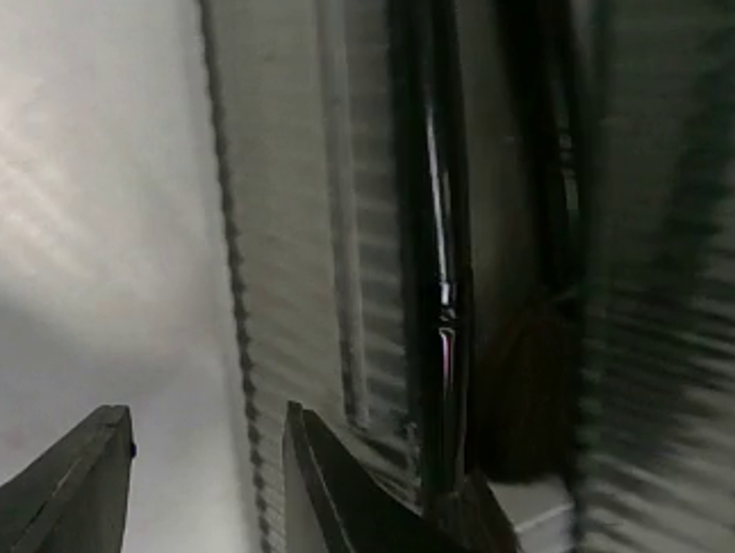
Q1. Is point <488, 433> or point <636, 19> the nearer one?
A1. Point <636, 19>

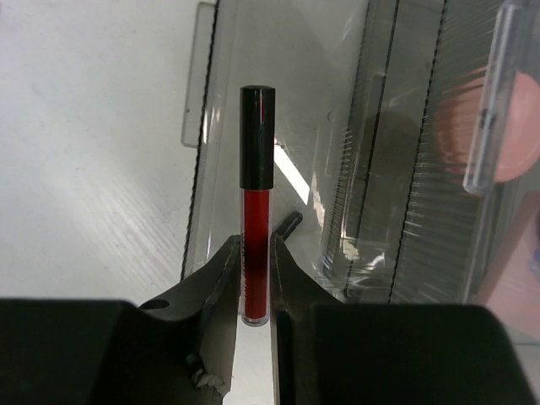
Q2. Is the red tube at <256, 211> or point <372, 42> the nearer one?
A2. The red tube at <256, 211>

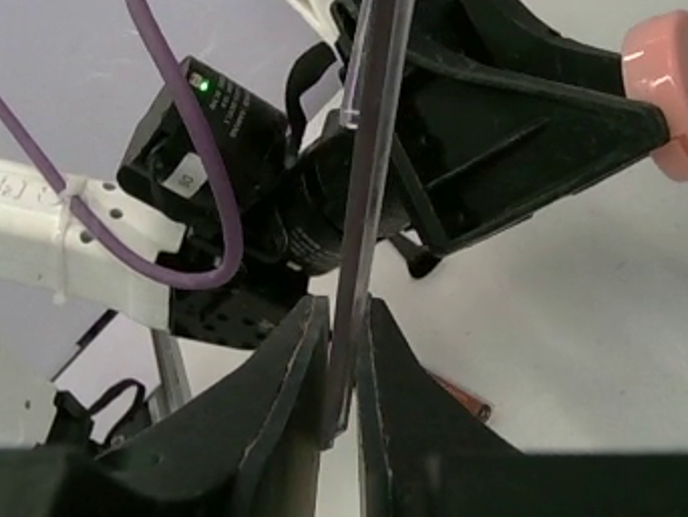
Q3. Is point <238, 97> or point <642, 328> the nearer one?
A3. Point <238, 97>

